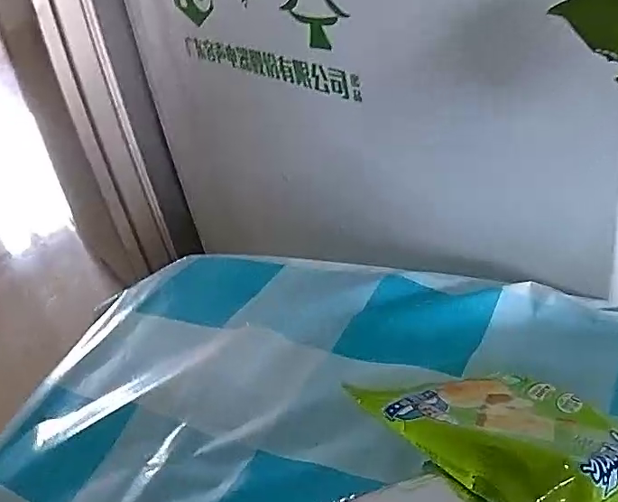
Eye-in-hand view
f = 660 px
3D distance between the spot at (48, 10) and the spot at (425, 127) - 46.4 cm
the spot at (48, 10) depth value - 59.8 cm
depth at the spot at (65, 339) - 82.7 cm
